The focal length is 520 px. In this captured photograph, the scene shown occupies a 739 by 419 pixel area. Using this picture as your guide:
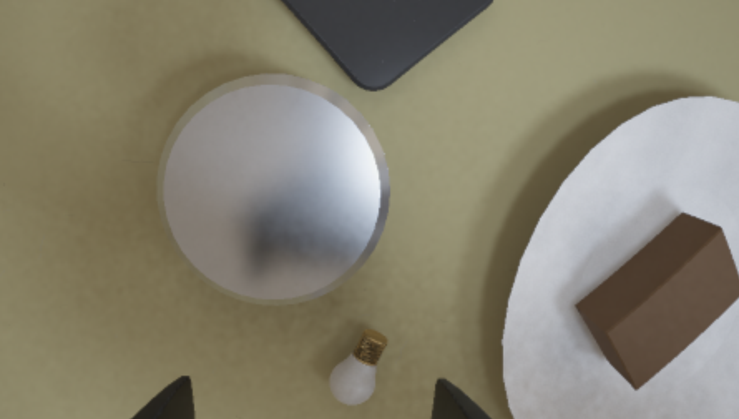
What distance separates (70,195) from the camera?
0.204 meters

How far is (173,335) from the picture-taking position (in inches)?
8.70

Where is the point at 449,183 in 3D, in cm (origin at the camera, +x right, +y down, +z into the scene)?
(3.4, -1.1, 21.6)

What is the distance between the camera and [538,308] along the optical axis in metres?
0.215

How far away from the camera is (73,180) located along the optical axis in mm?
203

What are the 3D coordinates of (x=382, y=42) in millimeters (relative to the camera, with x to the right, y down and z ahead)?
(6, -65, 194)

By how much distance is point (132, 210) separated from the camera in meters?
0.208

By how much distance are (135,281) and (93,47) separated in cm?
10.7

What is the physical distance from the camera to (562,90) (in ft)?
0.695

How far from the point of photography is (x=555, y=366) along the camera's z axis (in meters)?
0.228

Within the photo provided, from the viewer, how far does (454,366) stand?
234 millimetres
